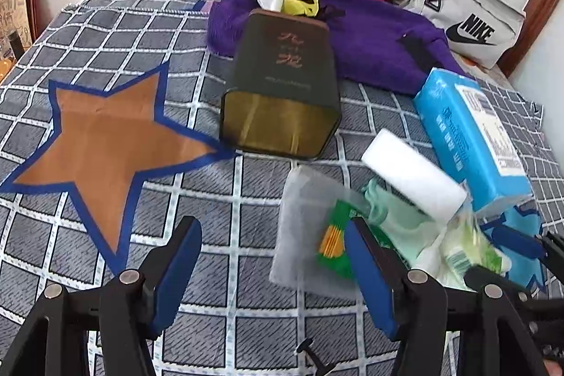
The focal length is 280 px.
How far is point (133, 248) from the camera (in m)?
0.154
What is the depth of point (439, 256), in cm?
15.6
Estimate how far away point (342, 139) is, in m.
0.245
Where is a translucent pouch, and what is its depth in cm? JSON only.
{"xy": [314, 230], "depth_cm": 18.3}
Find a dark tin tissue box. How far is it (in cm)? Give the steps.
Pixel: (282, 90)
Edges: (229, 76), (340, 94)
Size in the image = sqrt((340 - 229)^2 + (94 - 76)^2) = 112 px
Physical size: about 7.5 cm
Depth = focal length * physical size / size in the image = 280 * 7.5 / 112 = 18.8 cm
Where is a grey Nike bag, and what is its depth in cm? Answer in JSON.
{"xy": [459, 17], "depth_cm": 39.4}
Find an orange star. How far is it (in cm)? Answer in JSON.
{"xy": [110, 144], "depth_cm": 19.2}
